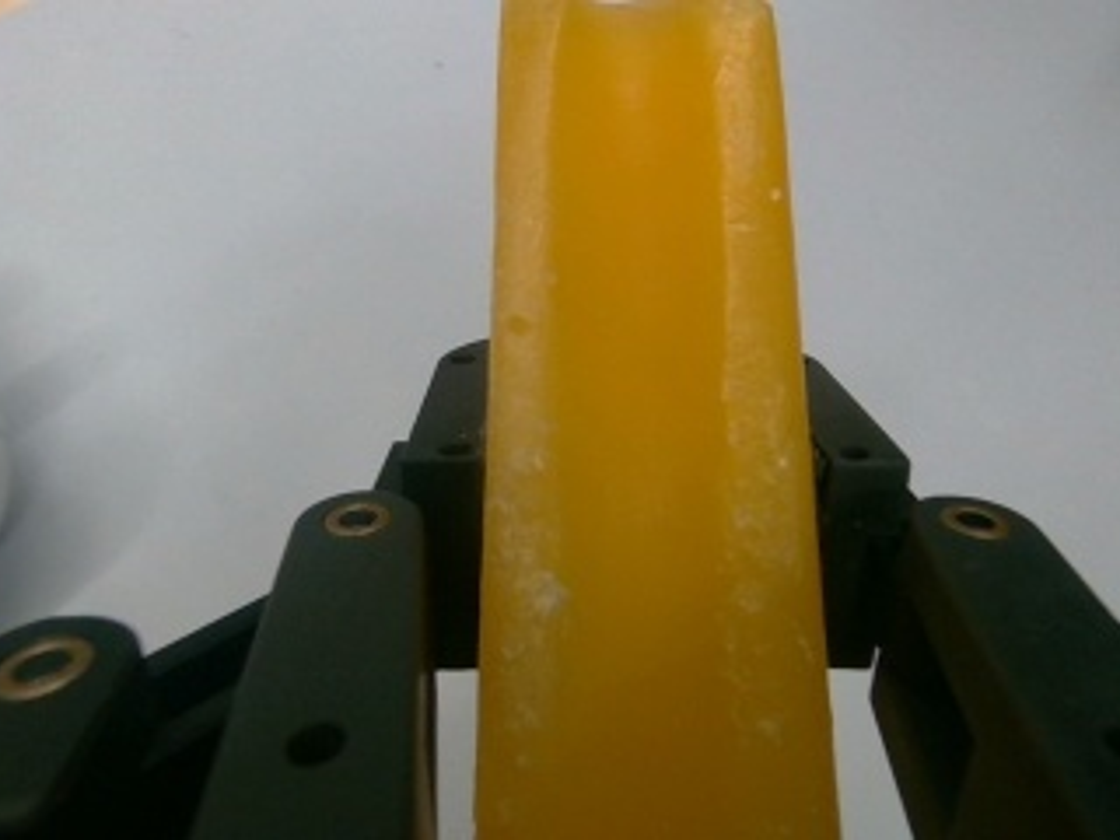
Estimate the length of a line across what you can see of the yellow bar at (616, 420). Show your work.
True span ≈ 3.2 cm
Endpoints: (491, 420), (803, 420)
Span in the image = 803 - 491 = 312 px
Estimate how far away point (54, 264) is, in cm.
25.3
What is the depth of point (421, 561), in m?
0.071
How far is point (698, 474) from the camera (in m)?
0.075
